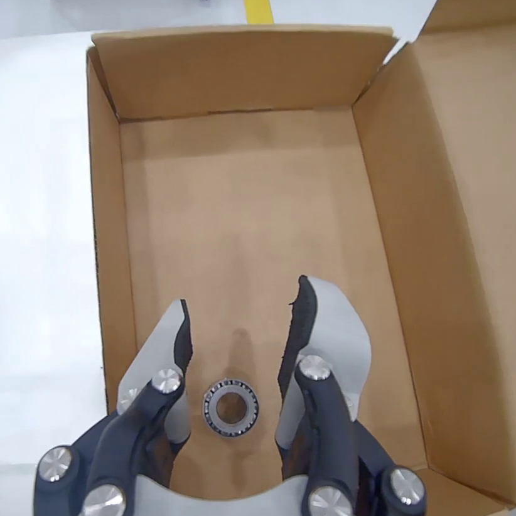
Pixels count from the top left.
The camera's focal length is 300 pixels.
the metal roller bearing at column 231, row 403 span across: 1.4 inches
